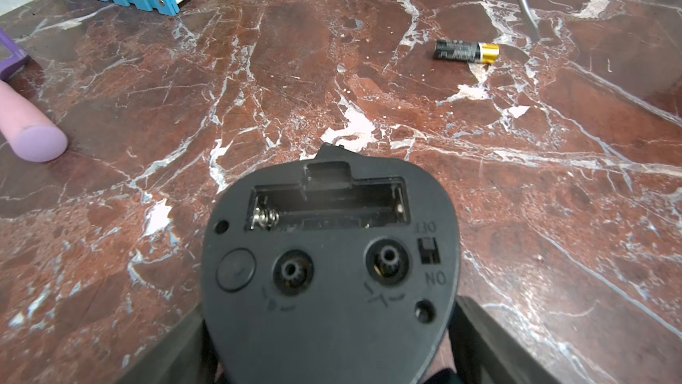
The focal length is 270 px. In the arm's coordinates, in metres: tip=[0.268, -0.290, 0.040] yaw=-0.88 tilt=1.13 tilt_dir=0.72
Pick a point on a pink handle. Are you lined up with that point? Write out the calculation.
Pink handle: pixel (36, 139)
Spot straight below the gripper: (336, 310)
Offset right in the image ~ -0.195 m
Offset up in the image ~ 0.098 m
Image right, in the arm's axes = (cos(yaw), sin(yaw)) = (cos(-0.88), sin(-0.88)) = (0.637, -0.771)
Image up, in the arm's axes = (-sin(yaw), cos(yaw)) = (0.771, 0.637)
Move = offset right * image right + offset up * image up = -0.195 * (0.637, -0.771) + 0.098 * (0.771, 0.637) = (-0.049, 0.213) m
Target = tip + move = (0.268, -0.290) + (-0.049, 0.213) = (0.219, -0.077) m
Distance to move = sqrt((-0.049)**2 + 0.213**2) = 0.219 m
Lined up (within 0.02 m)? 0.219 >= 0.02, so no
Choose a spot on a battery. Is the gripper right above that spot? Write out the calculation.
Battery: pixel (477, 52)
Spot straight below the gripper: (336, 310)
Offset right in the image ~ 0.116 m
Offset up in the image ~ 0.182 m
Image right, in the arm's axes = (cos(yaw), sin(yaw)) = (cos(-0.88), sin(-0.88)) = (0.637, -0.771)
Image up, in the arm's axes = (-sin(yaw), cos(yaw)) = (0.771, 0.637)
Move = offset right * image right + offset up * image up = 0.116 * (0.637, -0.771) + 0.182 * (0.771, 0.637) = (0.214, 0.026) m
Target = tip + move = (0.268, -0.290) + (0.214, 0.026) = (0.482, -0.264) m
Distance to move = sqrt(0.214**2 + 0.026**2) = 0.216 m
Lined up (within 0.02 m)? 0.216 >= 0.02, so no
